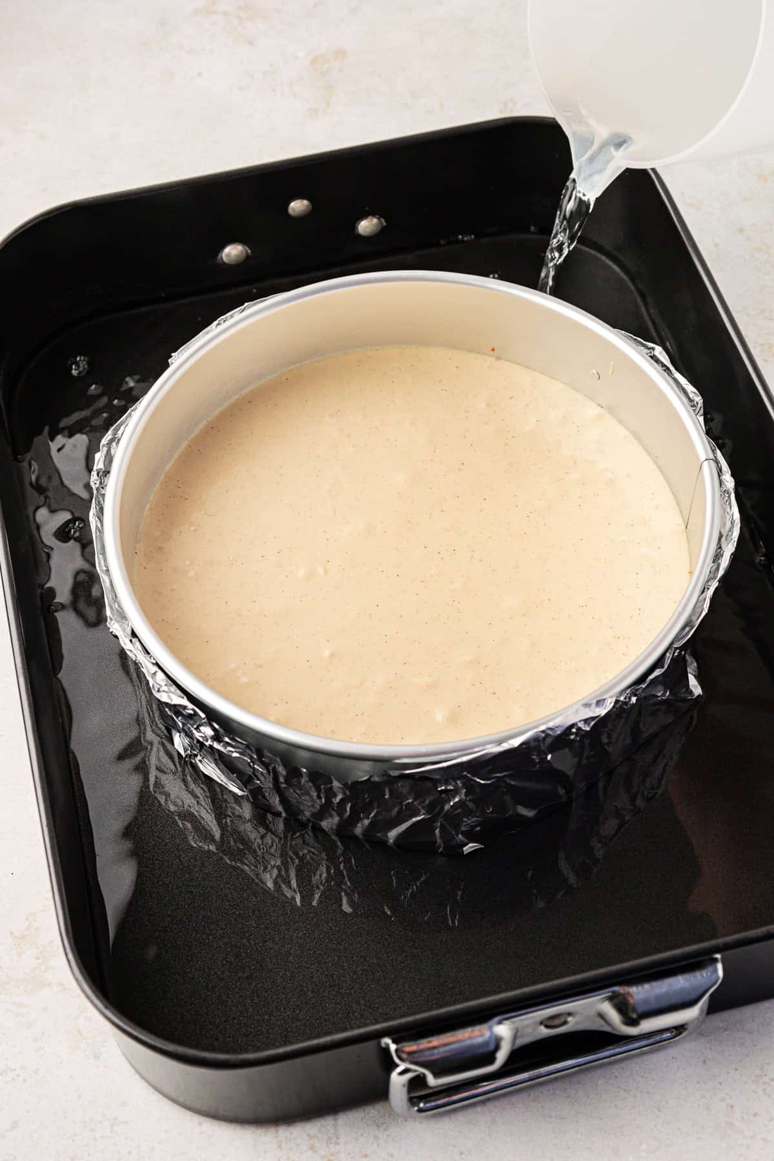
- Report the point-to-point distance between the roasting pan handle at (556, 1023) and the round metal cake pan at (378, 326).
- Roughly 30.1 centimeters in a straight line.
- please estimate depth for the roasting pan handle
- Approximately 61.6 centimeters.
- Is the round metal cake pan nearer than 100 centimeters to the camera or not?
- yes
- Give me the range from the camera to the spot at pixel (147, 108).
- 87.9 centimeters, roughly.
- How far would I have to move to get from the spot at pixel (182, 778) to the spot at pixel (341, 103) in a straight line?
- Around 36.5 centimeters, point to point.
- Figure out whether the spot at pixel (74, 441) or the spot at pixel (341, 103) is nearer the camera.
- The spot at pixel (74, 441) is closest.
